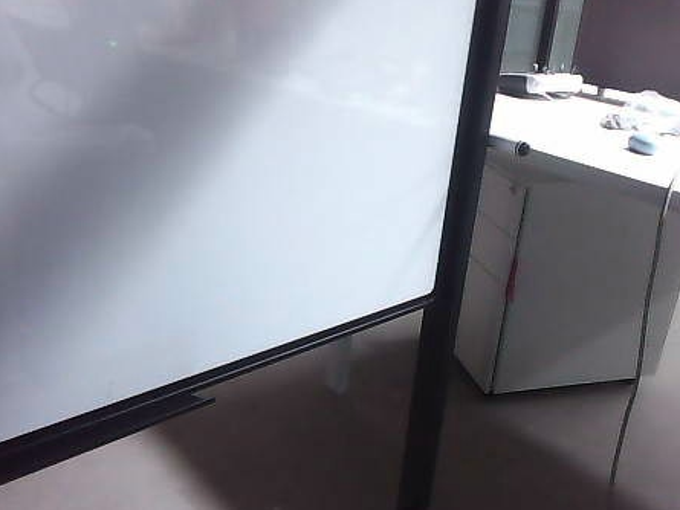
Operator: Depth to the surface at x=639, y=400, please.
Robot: approx. 1.817 metres
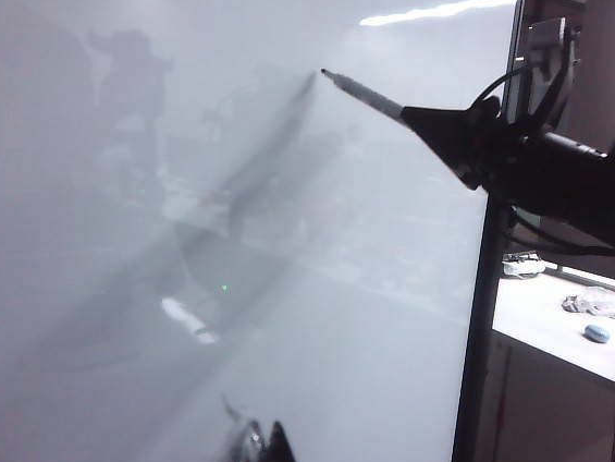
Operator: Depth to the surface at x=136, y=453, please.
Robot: approx. 0.446 metres
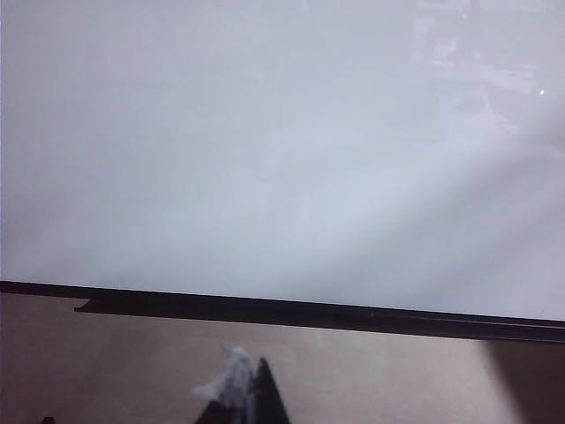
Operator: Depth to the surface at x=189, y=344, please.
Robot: approx. 1.354 metres
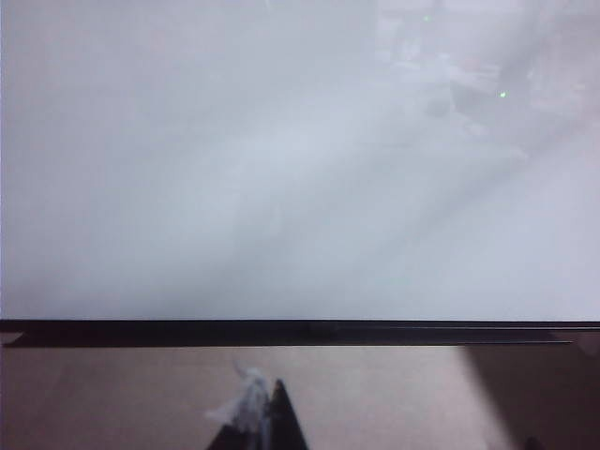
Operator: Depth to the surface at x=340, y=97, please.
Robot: approx. 0.366 metres
